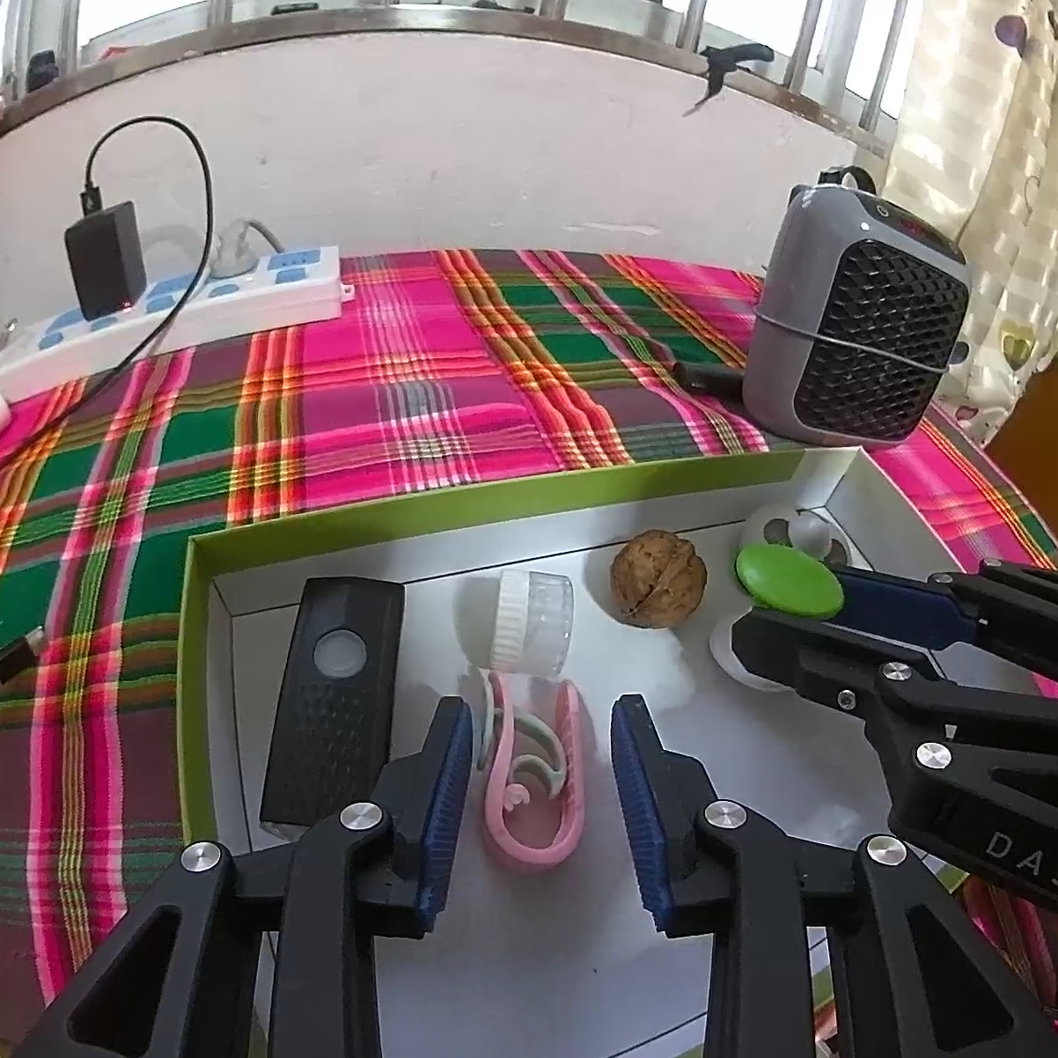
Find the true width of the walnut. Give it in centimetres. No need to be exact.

3 centimetres

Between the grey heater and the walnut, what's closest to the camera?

the walnut

